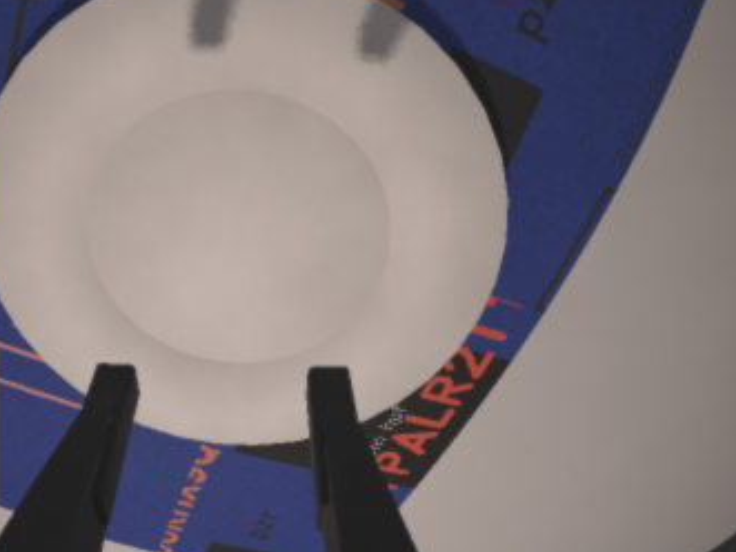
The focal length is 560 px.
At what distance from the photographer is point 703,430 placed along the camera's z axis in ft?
1.234

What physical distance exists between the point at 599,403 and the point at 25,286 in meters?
0.333

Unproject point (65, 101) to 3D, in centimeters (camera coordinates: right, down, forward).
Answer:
(-11.5, -6.8, 18.8)

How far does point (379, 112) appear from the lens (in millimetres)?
212

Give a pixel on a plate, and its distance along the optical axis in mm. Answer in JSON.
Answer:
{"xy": [241, 196], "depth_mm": 228}

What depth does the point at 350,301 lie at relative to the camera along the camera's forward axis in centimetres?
26.3

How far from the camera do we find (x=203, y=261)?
24.1 cm

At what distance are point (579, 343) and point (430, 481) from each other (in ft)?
0.427

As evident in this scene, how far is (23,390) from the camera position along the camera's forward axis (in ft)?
0.894

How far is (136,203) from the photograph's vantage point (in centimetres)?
22.2

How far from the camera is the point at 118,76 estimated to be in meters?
0.188

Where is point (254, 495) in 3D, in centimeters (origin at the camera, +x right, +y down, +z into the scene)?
(-6.8, 14.1, 33.7)

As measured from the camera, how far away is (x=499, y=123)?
23.1 centimetres
